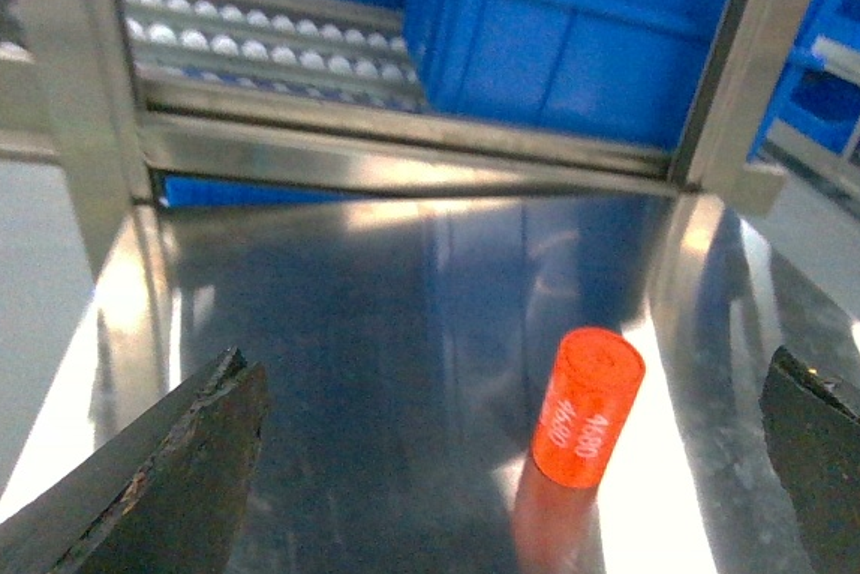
Input: How much jaw opening does the orange disc require in inches? Format: JSON
Output: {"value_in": 1.7}
Input: What's the distance to the orange disc from the camera position in inches? Format: JSON
Output: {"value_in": 12.4}
Input: What is the longest measurement of the orange disc in inches? Format: JSON
Output: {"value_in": 3.7}
